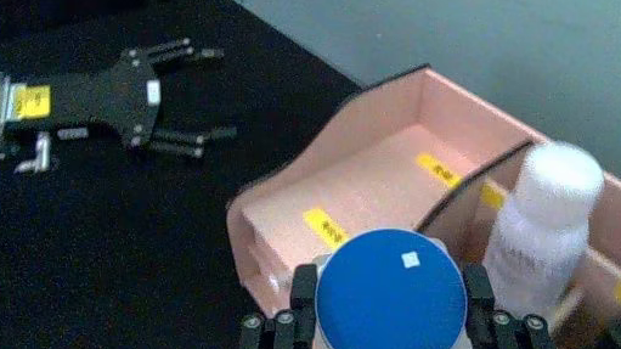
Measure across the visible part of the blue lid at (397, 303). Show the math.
True size ~ 4.7 cm
Endpoints: (316, 303), (466, 303)
Size in the image = 466 - 316 = 150 px
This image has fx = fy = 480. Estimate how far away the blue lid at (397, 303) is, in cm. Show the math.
Distance = focal length * true size / size in the image = 480 * 4.7 / 150 = 15.0 cm
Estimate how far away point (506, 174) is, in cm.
31.8
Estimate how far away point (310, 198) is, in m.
0.34
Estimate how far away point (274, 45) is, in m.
0.70
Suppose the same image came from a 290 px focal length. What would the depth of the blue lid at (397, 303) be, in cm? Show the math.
Distance = focal length * true size / size in the image = 290 * 4.7 / 150 = 9.1 cm
